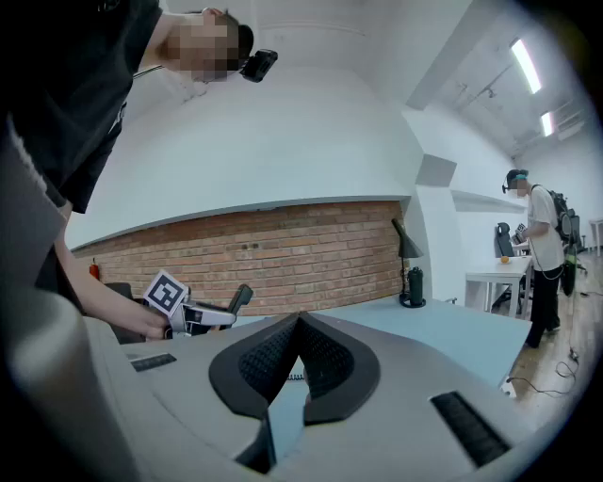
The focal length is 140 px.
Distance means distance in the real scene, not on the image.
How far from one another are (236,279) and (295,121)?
1.129m

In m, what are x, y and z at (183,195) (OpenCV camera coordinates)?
(-0.754, -0.285, 0.727)

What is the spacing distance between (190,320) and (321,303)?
751 millimetres

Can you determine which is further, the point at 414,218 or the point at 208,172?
the point at 414,218

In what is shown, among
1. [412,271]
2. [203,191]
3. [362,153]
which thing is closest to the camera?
[412,271]

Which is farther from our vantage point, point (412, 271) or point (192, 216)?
point (192, 216)

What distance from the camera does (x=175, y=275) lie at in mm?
807

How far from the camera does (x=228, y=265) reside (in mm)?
839

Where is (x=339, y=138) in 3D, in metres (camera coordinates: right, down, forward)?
(0.252, -0.680, 0.821)

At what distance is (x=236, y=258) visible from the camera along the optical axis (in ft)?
2.778

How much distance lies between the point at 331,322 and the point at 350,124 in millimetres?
1219

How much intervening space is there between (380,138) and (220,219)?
127.7 centimetres

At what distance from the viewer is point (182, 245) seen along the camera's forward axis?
2.731 feet

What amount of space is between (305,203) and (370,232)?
1.576ft

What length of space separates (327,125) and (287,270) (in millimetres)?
1023

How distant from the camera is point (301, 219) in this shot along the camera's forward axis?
89.5cm

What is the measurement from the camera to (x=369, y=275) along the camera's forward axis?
34.58 inches

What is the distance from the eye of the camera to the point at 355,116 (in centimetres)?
85.9

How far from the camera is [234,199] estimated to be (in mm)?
742

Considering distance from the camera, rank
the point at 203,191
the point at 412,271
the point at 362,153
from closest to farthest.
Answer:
the point at 412,271, the point at 203,191, the point at 362,153

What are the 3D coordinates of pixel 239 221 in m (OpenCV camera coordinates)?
(-0.403, -0.119, 0.872)

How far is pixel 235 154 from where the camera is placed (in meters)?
0.769
